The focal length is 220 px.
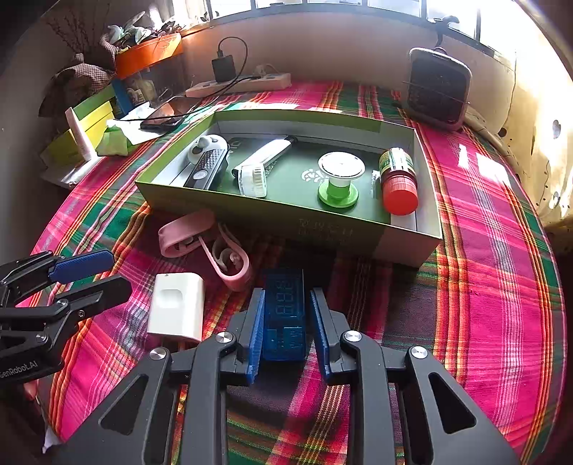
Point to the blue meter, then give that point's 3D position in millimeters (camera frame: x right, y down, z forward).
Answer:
[285, 311], at (0, 38, 114)

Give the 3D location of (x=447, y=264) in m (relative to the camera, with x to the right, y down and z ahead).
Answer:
(0.121, 0.018, 0.130)

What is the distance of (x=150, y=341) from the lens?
11.5 centimetres

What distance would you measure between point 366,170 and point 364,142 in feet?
0.15

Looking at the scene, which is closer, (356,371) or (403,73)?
(356,371)

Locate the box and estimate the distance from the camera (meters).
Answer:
(251,215), 0.144 meters

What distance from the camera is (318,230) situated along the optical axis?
13.5 centimetres

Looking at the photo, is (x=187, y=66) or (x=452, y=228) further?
(x=187, y=66)

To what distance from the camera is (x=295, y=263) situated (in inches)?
5.69

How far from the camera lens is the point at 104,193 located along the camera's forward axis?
0.23m

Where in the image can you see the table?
[484,304]

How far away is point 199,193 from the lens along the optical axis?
0.468ft

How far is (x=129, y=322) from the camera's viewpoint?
12.3 centimetres

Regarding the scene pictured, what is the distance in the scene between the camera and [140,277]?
0.480ft

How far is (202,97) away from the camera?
0.42 metres

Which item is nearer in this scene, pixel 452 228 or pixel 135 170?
pixel 452 228

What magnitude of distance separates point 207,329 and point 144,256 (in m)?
0.09

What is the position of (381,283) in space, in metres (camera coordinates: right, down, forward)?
(0.062, 0.028, 0.130)

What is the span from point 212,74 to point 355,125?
1.852 feet

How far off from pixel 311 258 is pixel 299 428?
107mm
